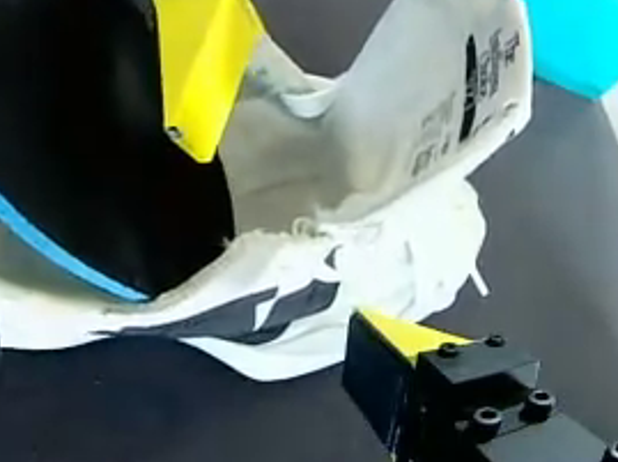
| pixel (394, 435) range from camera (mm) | 97 |
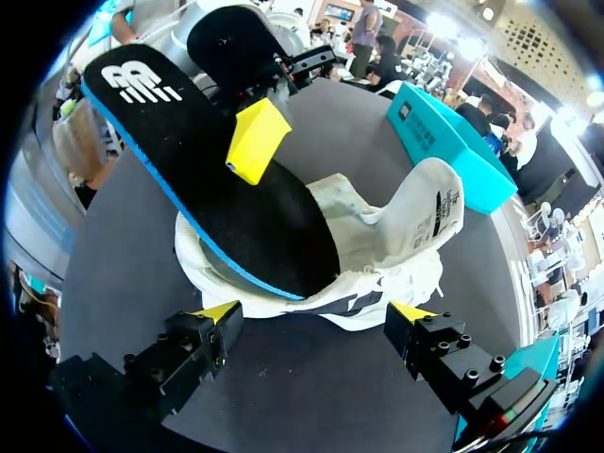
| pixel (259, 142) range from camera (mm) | 85 |
